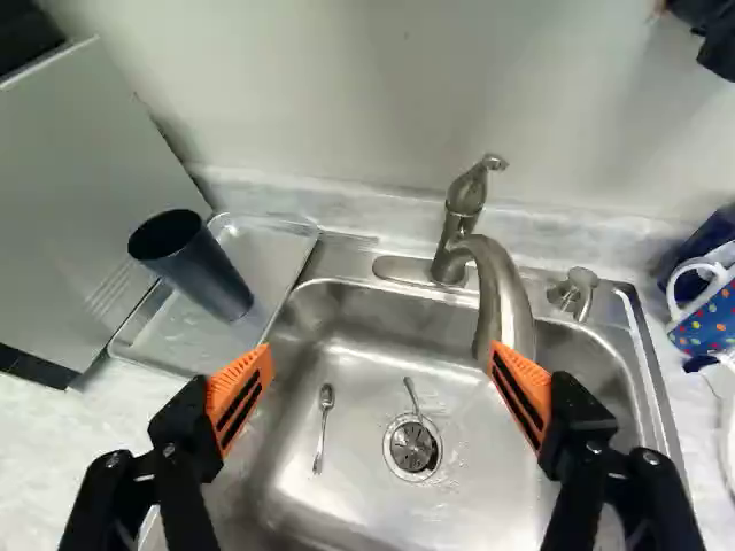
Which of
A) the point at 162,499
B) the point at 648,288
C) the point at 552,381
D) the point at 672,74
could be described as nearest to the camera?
the point at 162,499

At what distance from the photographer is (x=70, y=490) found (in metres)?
0.331

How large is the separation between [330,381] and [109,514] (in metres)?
0.520

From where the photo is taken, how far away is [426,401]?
0.563 metres

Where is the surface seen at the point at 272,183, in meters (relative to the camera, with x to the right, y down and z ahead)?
(-0.197, -0.193, 0.516)

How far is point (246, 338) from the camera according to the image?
0.439m

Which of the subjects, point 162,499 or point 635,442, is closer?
point 162,499

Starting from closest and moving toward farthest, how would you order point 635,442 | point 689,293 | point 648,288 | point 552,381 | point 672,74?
point 552,381
point 672,74
point 635,442
point 689,293
point 648,288

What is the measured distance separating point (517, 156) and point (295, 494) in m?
0.651

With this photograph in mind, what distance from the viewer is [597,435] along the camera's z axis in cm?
10.8

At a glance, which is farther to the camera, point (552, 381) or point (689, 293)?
point (689, 293)

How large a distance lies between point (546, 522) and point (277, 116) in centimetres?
78.3

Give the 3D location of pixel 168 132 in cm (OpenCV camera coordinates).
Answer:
(-39.1, -28.6, 50.6)

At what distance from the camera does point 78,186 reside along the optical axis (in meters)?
0.335

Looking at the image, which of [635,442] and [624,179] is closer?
[635,442]

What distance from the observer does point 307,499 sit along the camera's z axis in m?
0.471

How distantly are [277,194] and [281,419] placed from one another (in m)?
0.430

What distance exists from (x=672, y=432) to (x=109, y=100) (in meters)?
0.825

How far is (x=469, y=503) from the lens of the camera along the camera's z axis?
18.25 inches

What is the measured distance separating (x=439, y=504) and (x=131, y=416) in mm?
499

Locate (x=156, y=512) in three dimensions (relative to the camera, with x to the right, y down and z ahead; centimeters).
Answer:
(-26.6, 27.4, 32.1)

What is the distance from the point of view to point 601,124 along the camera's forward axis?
33.4 cm

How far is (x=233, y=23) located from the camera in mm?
340
